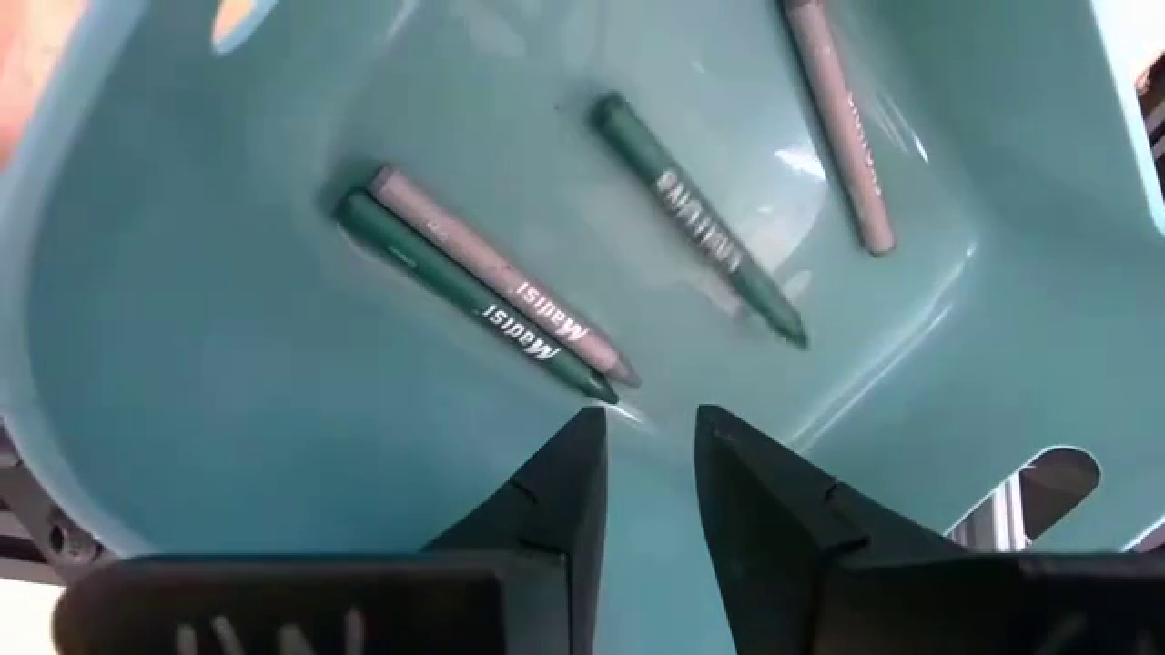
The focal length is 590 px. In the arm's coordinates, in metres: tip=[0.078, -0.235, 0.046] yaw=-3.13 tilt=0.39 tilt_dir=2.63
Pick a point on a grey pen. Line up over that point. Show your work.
Grey pen: pixel (463, 244)
Going straight down, the gripper lands at: (562, 313)
Gap right in the image: about -0.022 m
Gap up in the image: about 0.021 m
Image right, in the arm's axes = (cos(yaw), sin(yaw)) = (cos(-3.13), sin(-3.13)) = (-1.000, -0.012)
Image up, in the arm's axes = (-sin(yaw), cos(yaw)) = (0.012, -1.000)
Move = gap right * image right + gap up * image up = -0.022 * (-1.000, -0.012) + 0.021 * (0.012, -1.000) = (0.022, -0.021) m
New position = tip + move = (0.078, -0.235) + (0.022, -0.021) = (0.100, -0.256) m
Distance to move = sqrt(0.022^2 + (-0.021)^2) = 0.030 m
Already lined up (within 0.02 m)? 0.030 >= 0.02, so no
